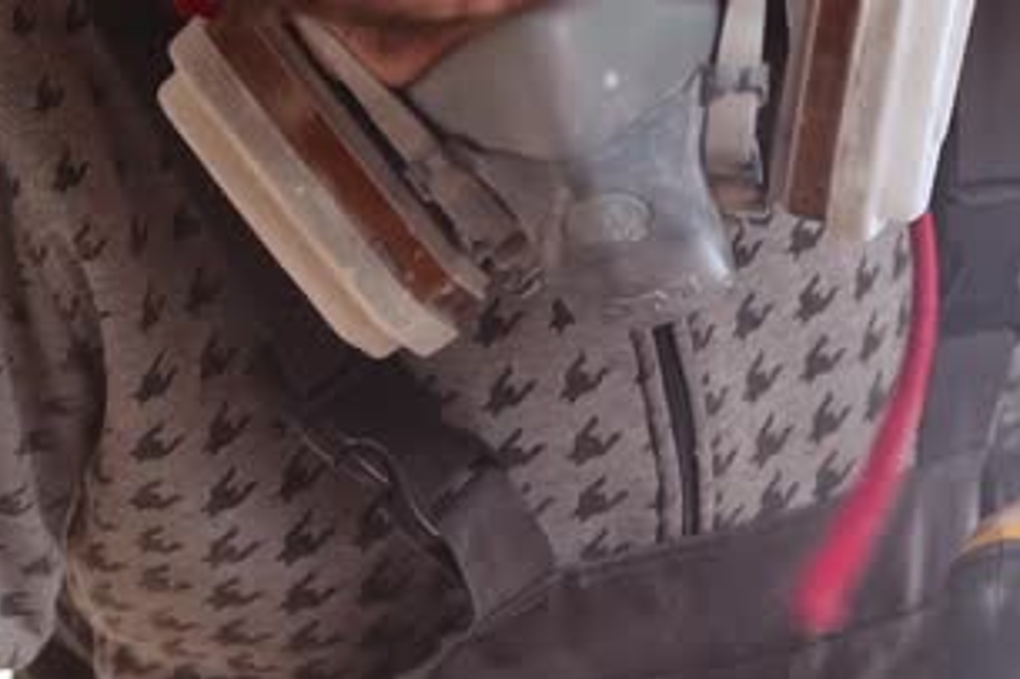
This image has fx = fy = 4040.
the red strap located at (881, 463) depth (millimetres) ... 1476
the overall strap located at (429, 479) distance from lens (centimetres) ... 137.6
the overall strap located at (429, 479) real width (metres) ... 0.041
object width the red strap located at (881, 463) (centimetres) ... 1.3
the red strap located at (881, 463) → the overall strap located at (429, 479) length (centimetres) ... 18.7
